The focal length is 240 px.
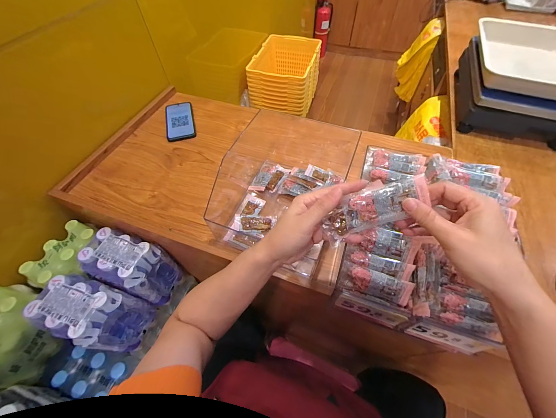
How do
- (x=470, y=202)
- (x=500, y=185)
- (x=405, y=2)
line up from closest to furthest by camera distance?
1. (x=470, y=202)
2. (x=500, y=185)
3. (x=405, y=2)

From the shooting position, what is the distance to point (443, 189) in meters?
0.246

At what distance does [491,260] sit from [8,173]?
0.885 meters

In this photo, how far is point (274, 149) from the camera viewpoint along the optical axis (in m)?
0.644

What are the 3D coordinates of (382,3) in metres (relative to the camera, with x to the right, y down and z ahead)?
(0.903, -1.770, 2.075)

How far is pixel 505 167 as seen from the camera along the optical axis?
60.9cm

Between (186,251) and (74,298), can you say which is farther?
(186,251)

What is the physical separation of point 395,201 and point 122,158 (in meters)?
0.664

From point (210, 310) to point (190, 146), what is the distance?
48.2 centimetres

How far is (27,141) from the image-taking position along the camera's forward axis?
23.47 inches

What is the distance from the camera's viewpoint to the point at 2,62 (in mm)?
481

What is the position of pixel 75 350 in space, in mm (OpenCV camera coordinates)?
(-477, 333, 567)

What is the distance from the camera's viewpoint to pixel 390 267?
323mm

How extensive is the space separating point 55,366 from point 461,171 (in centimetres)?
94.3

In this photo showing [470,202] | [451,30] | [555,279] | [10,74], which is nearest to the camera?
[470,202]

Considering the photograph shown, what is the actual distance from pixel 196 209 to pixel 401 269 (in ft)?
1.424

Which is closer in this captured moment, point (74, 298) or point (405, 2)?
point (74, 298)

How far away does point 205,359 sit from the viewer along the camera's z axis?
1.078 feet

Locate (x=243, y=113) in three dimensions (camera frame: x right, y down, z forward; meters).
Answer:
(-0.110, -0.302, 0.764)

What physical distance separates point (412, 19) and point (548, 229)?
7.756 feet

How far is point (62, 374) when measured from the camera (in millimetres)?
548

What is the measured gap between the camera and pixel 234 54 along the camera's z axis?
152.9 cm

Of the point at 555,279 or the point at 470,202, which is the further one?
the point at 555,279
